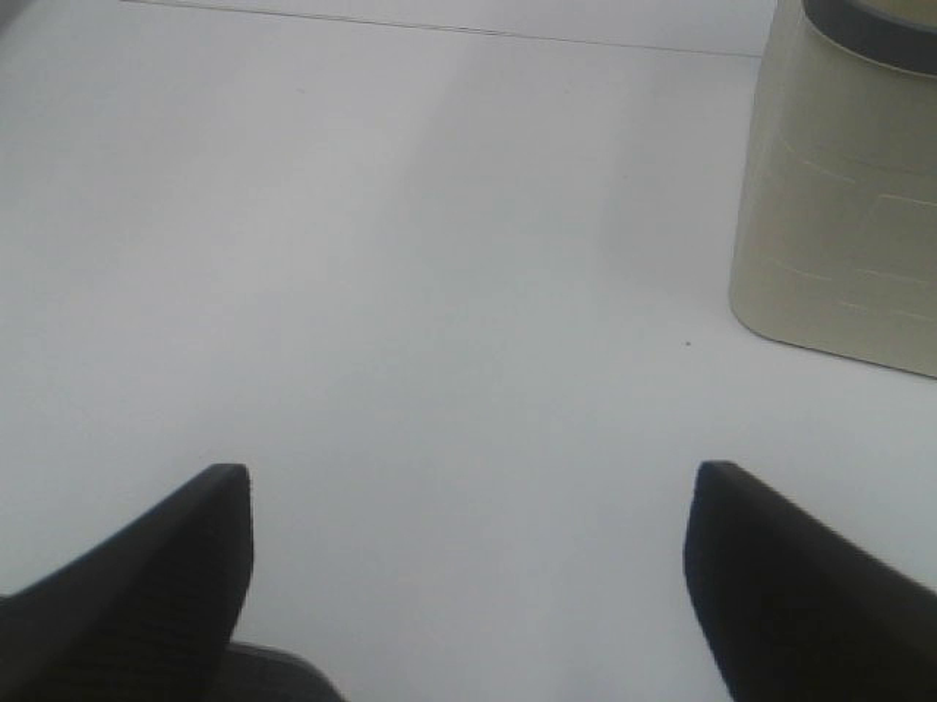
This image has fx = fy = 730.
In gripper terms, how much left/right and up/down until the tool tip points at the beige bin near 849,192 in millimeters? Correction is 195mm right and 3mm up.
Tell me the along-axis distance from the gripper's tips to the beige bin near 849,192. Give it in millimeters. That'd be 261mm.
